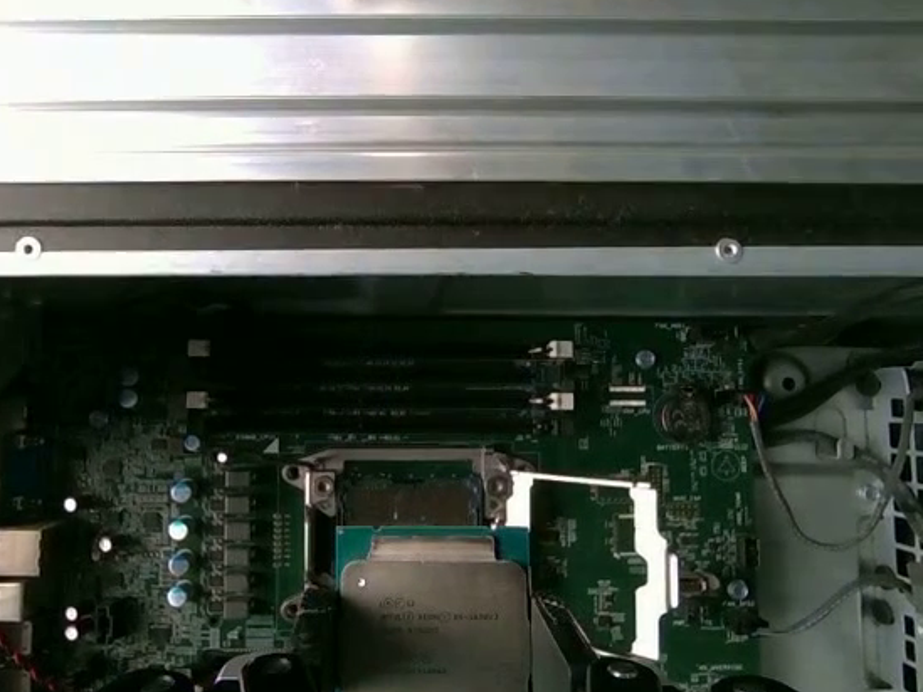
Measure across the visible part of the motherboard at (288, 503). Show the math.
Real size ≈ 30.3 cm
Opposite edges: (2, 500), (750, 509)
Size in the image = √((750 - 2)² + (509 - 500)²) = 748 px
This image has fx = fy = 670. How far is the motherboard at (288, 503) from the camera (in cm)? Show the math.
Distance from the camera = focal length × real size / size in the image = 670 × 30.3 / 748 = 27.1 cm
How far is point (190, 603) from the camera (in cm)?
26.8
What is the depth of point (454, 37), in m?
0.31
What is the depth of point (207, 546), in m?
0.27
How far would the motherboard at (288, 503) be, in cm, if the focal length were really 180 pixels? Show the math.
Distance from the camera = focal length × real size / size in the image = 180 × 30.3 / 748 = 7.3 cm
